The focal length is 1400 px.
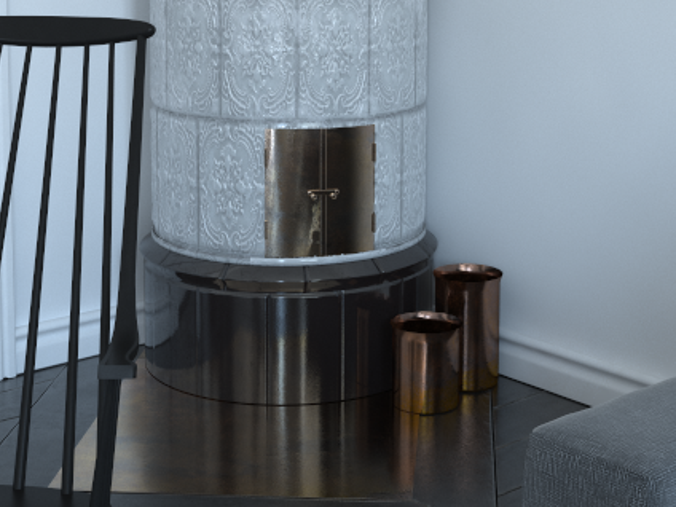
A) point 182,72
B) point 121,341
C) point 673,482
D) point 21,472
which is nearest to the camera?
point 673,482

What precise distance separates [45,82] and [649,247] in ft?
5.07

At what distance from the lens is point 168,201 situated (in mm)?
3487

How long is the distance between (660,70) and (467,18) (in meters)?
0.62

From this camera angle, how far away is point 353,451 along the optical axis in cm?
315

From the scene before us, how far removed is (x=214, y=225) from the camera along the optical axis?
11.1ft

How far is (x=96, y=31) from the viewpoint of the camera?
7.62ft

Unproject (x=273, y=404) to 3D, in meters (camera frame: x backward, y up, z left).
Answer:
(-3.43, -0.35, 0.15)

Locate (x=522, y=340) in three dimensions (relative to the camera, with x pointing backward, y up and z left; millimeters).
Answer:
(-3548, -213, -461)

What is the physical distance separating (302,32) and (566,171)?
72 centimetres

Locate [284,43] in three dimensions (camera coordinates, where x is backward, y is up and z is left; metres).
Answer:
(-3.23, 0.49, 0.12)

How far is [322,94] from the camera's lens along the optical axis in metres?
3.27

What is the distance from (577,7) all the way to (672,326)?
766mm

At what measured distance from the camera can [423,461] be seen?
10.2 ft

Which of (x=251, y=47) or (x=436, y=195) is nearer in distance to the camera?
(x=251, y=47)

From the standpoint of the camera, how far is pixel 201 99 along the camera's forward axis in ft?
10.9

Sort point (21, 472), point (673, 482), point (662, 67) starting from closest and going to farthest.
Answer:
point (673, 482) → point (21, 472) → point (662, 67)

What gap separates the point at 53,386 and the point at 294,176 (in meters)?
0.82

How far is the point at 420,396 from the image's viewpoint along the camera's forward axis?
11.0ft

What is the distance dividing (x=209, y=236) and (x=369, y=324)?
438 millimetres

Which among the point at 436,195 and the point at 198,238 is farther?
the point at 436,195

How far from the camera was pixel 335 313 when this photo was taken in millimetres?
3390

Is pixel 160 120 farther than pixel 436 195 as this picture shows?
No
